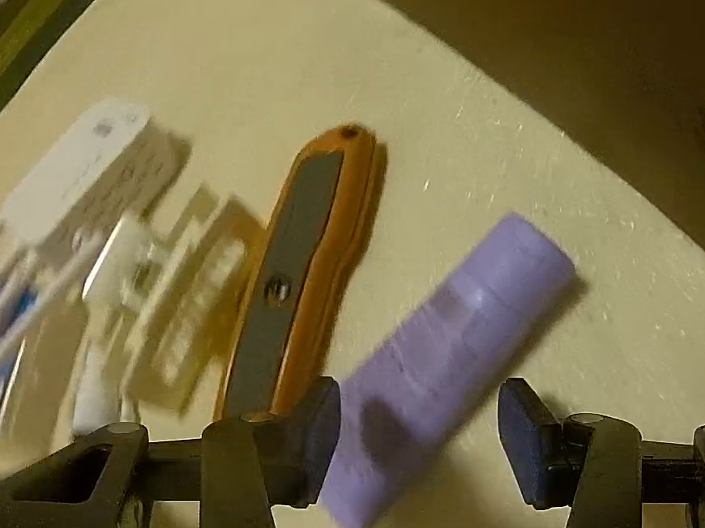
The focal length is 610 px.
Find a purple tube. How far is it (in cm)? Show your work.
Location: (418, 386)
Opposite edges: (390, 337), (473, 407)
Apparent span = sqrt((473 - 390)**2 + (407 - 337)**2) = 109 px
Real span ~ 3.4 cm
Distance from the camera = focal length * real span / apparent span = 610 * 3.4 / 109 = 19.0 cm
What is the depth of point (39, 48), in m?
0.41
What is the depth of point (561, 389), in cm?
18.3
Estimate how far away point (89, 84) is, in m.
0.36
